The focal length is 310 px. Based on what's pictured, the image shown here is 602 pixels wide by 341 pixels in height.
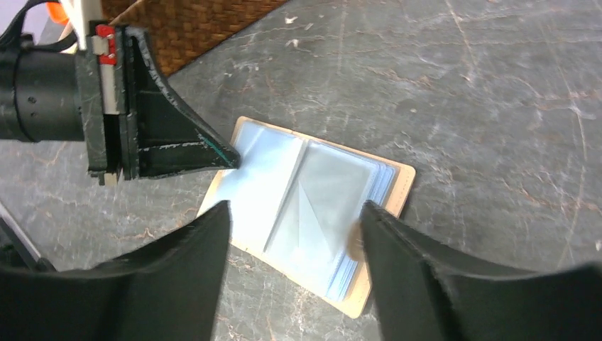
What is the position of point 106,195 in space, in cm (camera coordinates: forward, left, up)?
(34.9, 22.1, -2.8)

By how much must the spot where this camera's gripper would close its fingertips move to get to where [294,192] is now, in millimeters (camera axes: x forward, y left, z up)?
(89, 2, 1)

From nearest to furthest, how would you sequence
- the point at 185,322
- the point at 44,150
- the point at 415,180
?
the point at 185,322 → the point at 415,180 → the point at 44,150

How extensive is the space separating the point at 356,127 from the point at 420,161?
0.171 ft

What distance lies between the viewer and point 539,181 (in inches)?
6.72

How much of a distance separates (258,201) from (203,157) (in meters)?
0.056

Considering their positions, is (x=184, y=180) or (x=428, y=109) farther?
(x=184, y=180)

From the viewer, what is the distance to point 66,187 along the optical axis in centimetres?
39.2

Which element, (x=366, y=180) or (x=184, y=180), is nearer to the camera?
(x=366, y=180)

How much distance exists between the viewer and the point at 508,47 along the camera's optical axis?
0.190 m

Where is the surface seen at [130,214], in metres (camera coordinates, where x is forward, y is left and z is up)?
(0.324, 0.179, -0.045)

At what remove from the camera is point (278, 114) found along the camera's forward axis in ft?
0.855

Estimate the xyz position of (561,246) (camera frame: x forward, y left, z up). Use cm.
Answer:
(16.1, -13.9, -4.0)

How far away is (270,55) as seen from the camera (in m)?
0.277

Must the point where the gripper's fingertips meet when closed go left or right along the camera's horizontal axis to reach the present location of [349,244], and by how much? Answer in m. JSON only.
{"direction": "right", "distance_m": 0.036}

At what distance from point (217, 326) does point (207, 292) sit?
6.60 inches

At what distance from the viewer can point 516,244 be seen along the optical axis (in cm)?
17.0

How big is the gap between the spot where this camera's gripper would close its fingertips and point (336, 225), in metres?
0.078

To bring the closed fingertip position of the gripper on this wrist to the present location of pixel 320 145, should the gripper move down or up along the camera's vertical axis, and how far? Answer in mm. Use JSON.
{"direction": "up", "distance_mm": 37}

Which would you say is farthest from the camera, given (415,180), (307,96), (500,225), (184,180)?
(184,180)

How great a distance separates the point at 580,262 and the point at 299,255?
0.529ft

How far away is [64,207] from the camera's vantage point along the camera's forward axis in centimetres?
38.5

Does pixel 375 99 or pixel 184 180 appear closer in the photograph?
pixel 375 99

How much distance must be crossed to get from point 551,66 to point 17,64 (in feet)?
1.008

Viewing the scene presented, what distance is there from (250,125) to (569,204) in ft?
0.724

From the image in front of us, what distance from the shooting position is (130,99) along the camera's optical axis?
0.191m

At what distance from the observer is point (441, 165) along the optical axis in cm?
19.5
